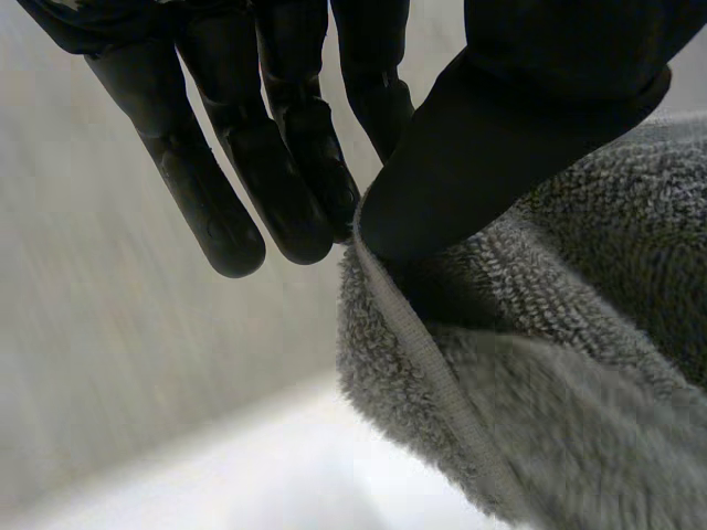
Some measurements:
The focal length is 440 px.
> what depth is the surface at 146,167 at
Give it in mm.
495
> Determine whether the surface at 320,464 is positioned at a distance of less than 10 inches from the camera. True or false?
false
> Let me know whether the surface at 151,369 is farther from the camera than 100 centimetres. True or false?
false
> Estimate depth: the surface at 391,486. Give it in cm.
31.9
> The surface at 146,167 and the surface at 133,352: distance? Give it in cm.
21.6
